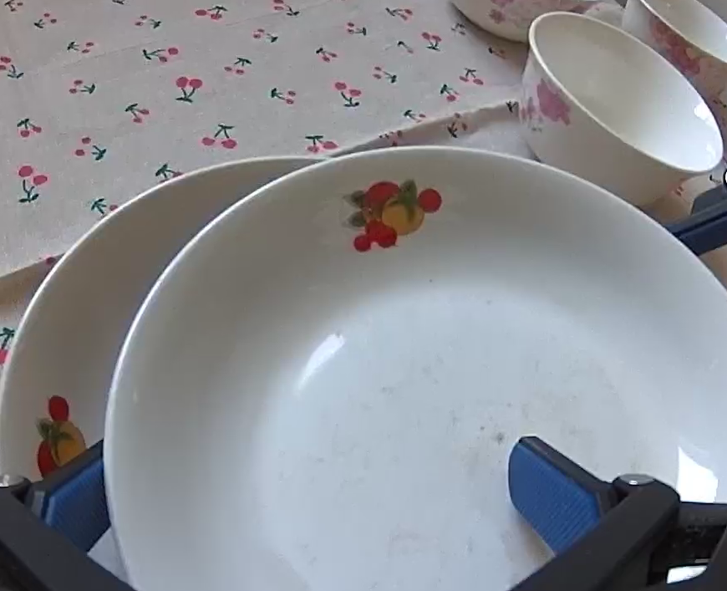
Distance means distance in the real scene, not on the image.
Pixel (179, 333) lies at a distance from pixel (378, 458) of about 62 mm.
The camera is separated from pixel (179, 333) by 150 mm.
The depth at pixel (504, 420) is 175 mm.
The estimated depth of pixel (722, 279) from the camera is 298 mm.
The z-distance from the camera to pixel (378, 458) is 163 mm.
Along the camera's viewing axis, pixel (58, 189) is 215 mm out.
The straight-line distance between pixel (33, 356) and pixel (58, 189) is 98 mm.
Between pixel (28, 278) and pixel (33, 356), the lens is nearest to pixel (33, 356).
